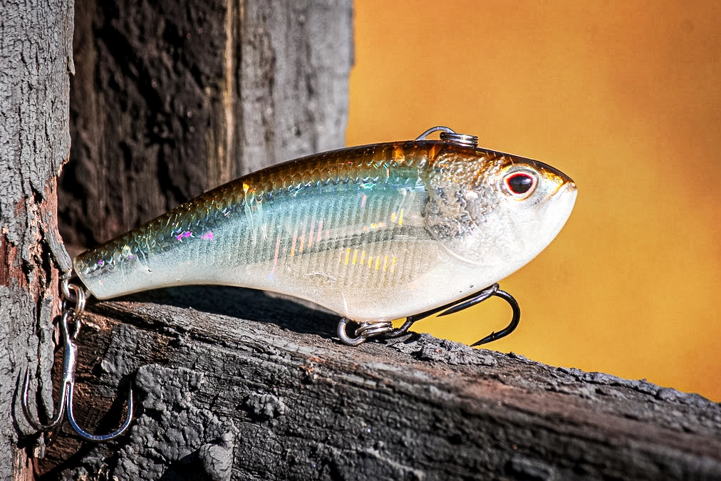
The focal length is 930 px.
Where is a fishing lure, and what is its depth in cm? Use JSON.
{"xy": [348, 238], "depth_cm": 12.6}
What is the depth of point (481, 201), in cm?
12.2
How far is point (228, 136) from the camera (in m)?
0.175
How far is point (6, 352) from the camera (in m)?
0.123
